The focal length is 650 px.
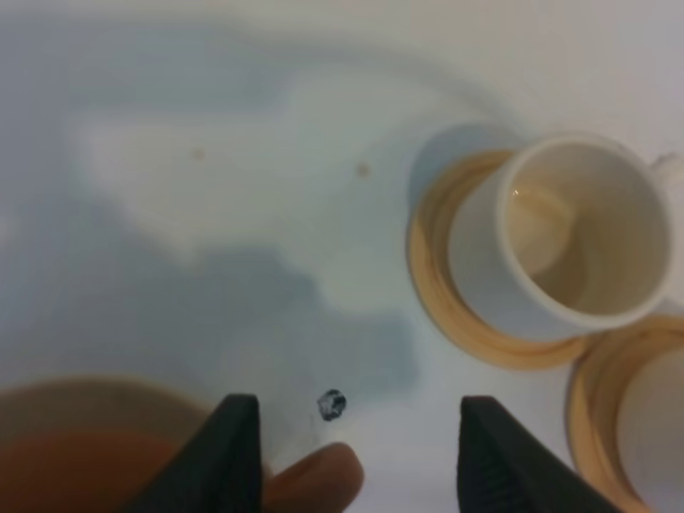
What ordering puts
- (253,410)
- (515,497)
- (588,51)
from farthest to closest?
1. (588,51)
2. (253,410)
3. (515,497)

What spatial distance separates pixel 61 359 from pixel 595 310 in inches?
6.02

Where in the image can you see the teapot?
(75, 454)

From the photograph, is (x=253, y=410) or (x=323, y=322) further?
(x=323, y=322)

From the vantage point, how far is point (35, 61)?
198 mm

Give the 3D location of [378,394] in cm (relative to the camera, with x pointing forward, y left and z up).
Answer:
(19.6, -1.1, -4.2)

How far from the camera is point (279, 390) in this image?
190mm

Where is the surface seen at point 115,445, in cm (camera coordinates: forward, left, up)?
(17.3, 6.0, -5.0)

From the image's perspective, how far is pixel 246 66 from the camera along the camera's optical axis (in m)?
0.21

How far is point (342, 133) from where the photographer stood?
21.4cm

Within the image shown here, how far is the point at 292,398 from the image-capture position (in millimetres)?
190

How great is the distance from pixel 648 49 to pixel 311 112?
0.13 meters

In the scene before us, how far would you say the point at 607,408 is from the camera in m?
0.21

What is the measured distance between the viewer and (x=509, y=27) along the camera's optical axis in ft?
0.78

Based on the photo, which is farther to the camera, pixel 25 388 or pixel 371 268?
pixel 371 268

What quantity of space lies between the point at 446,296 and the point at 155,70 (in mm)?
116

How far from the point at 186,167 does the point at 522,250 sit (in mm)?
110

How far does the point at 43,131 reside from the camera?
19.4cm
